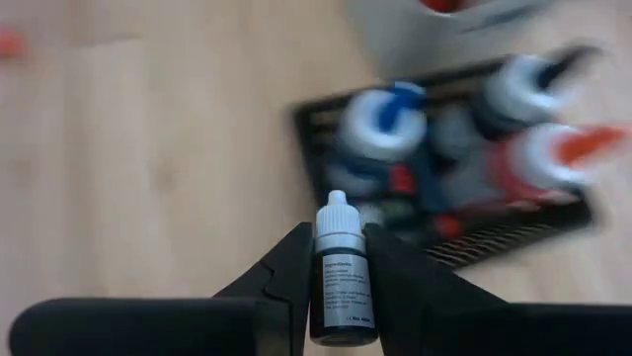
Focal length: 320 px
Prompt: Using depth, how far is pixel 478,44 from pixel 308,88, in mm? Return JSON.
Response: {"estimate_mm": 124}

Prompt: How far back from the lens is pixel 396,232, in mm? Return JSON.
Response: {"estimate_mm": 200}

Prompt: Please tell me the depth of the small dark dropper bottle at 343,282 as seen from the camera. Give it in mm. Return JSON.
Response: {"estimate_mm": 87}

